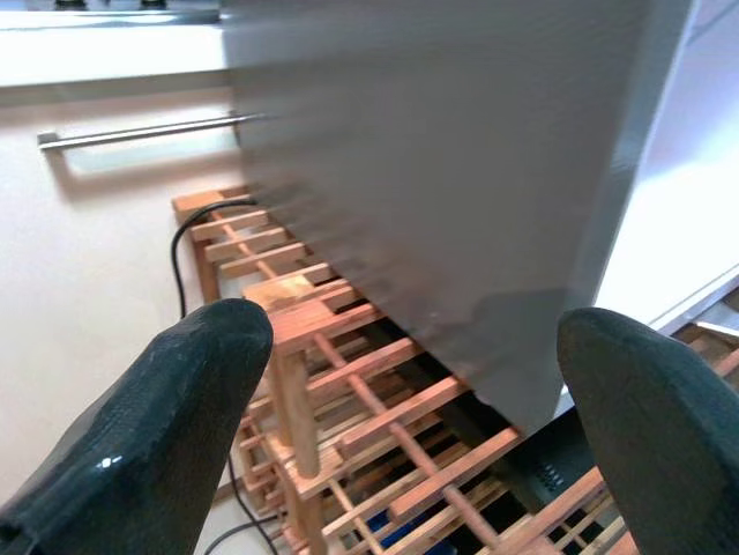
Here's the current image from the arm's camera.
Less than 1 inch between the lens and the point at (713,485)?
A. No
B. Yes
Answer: A. No
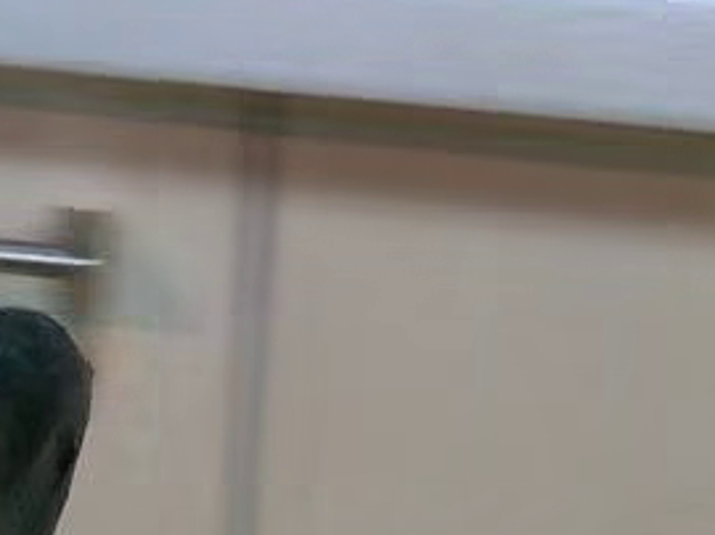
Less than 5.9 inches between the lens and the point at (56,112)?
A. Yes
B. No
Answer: B. No
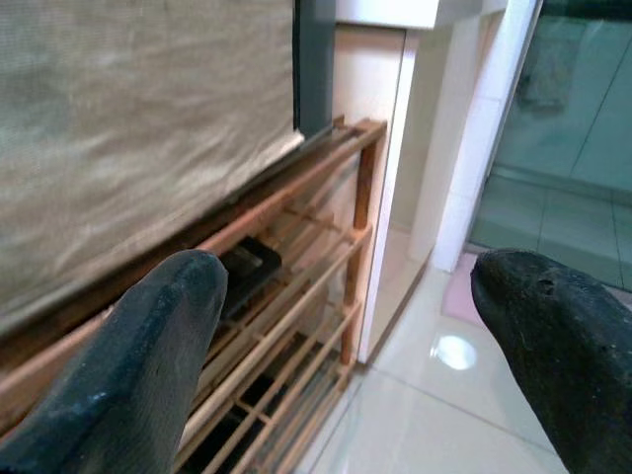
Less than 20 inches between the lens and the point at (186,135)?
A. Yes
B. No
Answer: A. Yes
